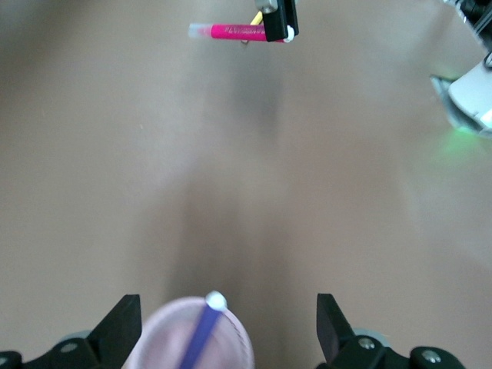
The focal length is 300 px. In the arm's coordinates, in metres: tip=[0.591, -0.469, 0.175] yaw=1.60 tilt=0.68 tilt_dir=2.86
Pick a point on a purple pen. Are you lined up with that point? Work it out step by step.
Purple pen: at (203, 337)
Spot straight below the gripper: (207, 325)
Offset right in the picture ≈ -0.002 m
Offset up in the picture ≈ -0.009 m
Picture right, in the arm's axes = (cos(yaw), sin(yaw)) = (cos(1.60), sin(1.60)) = (-0.029, 1.000)
Picture up, in the arm's axes = (-sin(yaw), cos(yaw)) = (-1.000, -0.029)
Move = offset right · picture right + offset up · picture up = -0.002 · (-0.029, 1.000) + (-0.009) · (-1.000, -0.029) = (0.009, -0.002) m
Target = tip + move = (0.591, -0.469) + (0.009, -0.002) = (0.600, -0.471) m
Distance to move = √(0.009² + (-0.002)²) = 0.009 m
Lined up (within 0.02 m)? 0.009 < 0.02, so yes
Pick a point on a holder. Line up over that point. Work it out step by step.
Holder: at (231, 346)
Spot straight below the gripper: (207, 325)
Offset right in the picture ≈ 0.023 m
Offset up in the picture ≈ -0.015 m
Picture right, in the arm's axes = (cos(yaw), sin(yaw)) = (cos(1.60), sin(1.60)) = (-0.029, 1.000)
Picture up, in the arm's axes = (-sin(yaw), cos(yaw)) = (-1.000, -0.029)
Move = offset right · picture right + offset up · picture up = 0.023 · (-0.029, 1.000) + (-0.015) · (-1.000, -0.029) = (0.014, 0.023) m
Target = tip + move = (0.591, -0.469) + (0.014, 0.023) = (0.605, -0.446) m
Distance to move = √(0.014² + 0.023²) = 0.027 m
Lined up before moving (within 0.02 m)? 0.027 ≥ 0.02, so no
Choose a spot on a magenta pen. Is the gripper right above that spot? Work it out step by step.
Magenta pen: at (234, 32)
Spot straight below the gripper: (207, 325)
Offset right in the picture ≈ 0.011 m
Offset up in the picture ≈ 0.353 m
Picture right, in the arm's axes = (cos(yaw), sin(yaw)) = (cos(1.60), sin(1.60)) = (-0.029, 1.000)
Picture up, in the arm's axes = (-sin(yaw), cos(yaw)) = (-1.000, -0.029)
Move = offset right · picture right + offset up · picture up = 0.011 · (-0.029, 1.000) + 0.353 · (-1.000, -0.029) = (-0.353, 0.001) m
Target = tip + move = (0.591, -0.469) + (-0.353, 0.001) = (0.238, -0.468) m
Distance to move = √((-0.353)² + 0.001²) = 0.353 m
Lined up (within 0.02 m)? 0.353 ≥ 0.02, so no
